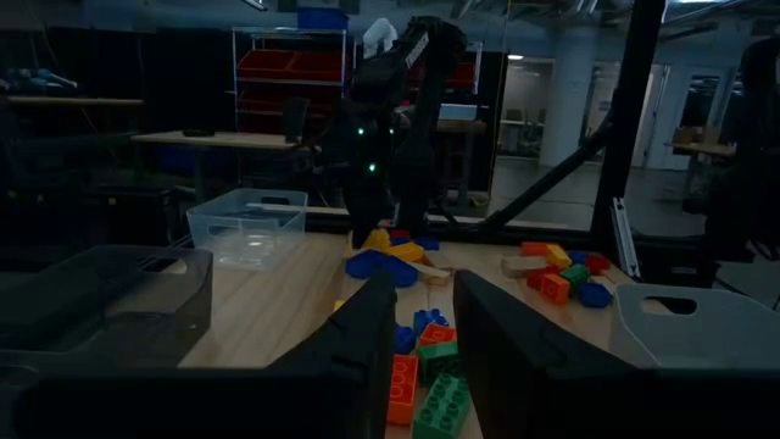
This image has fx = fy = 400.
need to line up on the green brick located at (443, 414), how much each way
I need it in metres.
0.029 to the right / 0.192 down
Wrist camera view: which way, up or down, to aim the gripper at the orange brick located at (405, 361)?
down
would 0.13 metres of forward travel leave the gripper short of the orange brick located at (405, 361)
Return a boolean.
True
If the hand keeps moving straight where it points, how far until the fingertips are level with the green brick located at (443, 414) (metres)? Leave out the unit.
0.145
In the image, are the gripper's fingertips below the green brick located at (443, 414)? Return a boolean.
False
